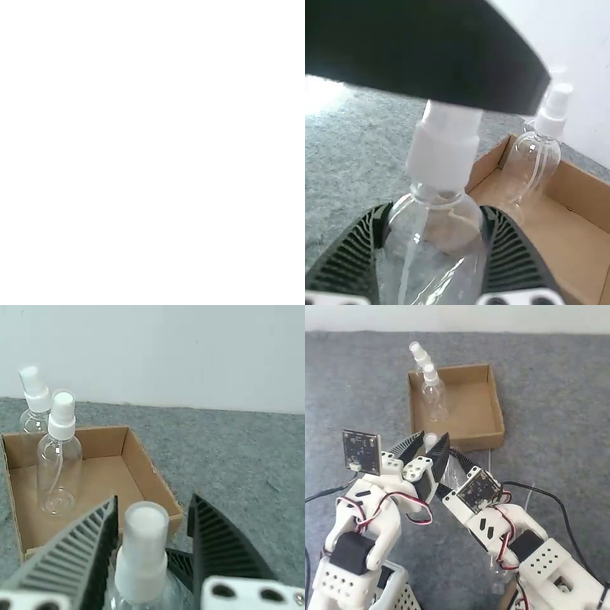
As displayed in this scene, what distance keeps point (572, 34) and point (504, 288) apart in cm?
43.0

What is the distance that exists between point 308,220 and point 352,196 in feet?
0.150

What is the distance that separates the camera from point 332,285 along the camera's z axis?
0.248ft

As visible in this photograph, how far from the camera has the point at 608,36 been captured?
394 mm

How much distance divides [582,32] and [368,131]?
32.7cm

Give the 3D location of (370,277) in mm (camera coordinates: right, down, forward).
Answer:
(-25, 36, 82)

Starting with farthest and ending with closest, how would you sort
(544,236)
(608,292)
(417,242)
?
(544,236) > (608,292) > (417,242)

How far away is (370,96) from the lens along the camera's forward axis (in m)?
0.442

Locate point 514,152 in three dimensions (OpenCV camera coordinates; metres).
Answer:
(0.052, 0.000, 0.264)

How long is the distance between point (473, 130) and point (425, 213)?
34mm

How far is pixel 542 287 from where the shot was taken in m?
0.076

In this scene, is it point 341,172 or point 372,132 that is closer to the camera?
point 341,172

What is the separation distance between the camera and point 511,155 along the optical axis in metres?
0.269

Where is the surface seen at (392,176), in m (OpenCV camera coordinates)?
(-0.071, 0.027, 0.312)

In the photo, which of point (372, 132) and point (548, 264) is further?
point (372, 132)

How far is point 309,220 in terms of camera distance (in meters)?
0.244

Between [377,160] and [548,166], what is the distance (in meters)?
0.187

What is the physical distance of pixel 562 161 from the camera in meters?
0.322

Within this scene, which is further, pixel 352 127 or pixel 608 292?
pixel 352 127

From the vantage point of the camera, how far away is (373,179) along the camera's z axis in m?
0.303

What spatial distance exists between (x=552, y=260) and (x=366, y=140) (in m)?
0.247

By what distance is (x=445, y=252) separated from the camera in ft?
0.328

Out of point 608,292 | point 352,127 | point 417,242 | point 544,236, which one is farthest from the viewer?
point 352,127
